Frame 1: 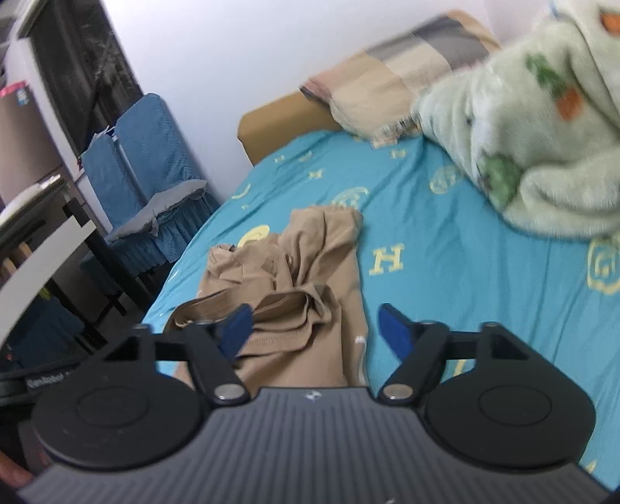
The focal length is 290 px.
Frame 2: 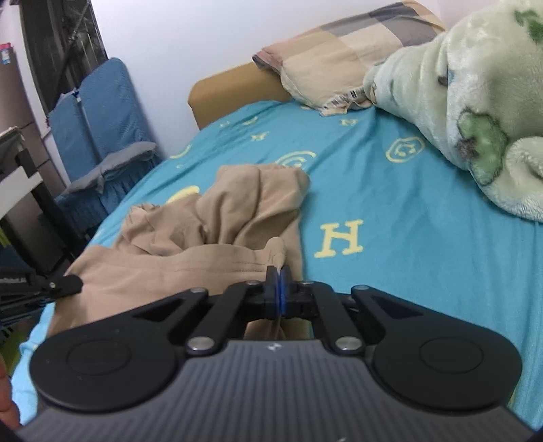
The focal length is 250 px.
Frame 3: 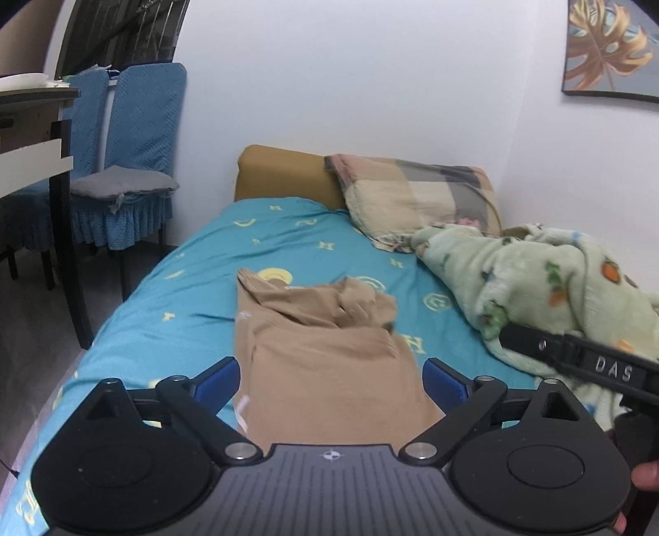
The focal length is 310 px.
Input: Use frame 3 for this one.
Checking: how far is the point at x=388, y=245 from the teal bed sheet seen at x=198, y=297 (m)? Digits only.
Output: 0.590
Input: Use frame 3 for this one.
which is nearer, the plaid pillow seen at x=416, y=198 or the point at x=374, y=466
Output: point at x=374, y=466
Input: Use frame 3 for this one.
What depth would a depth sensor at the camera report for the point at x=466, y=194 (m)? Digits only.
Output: 1.041
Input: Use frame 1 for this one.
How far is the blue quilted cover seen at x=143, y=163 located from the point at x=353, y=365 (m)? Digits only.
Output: 1.452
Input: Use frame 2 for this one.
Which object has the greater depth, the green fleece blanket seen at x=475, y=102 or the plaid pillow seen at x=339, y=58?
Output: plaid pillow
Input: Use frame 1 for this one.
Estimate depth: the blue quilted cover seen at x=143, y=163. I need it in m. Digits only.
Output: 1.249
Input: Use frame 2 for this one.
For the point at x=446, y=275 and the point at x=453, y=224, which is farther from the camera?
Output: point at x=453, y=224
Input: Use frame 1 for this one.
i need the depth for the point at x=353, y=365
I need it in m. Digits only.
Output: 0.238
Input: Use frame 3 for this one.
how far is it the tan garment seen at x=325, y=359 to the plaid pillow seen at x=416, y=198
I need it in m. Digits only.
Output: 0.765
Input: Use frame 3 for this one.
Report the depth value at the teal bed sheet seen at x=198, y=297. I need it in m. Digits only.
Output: 0.466
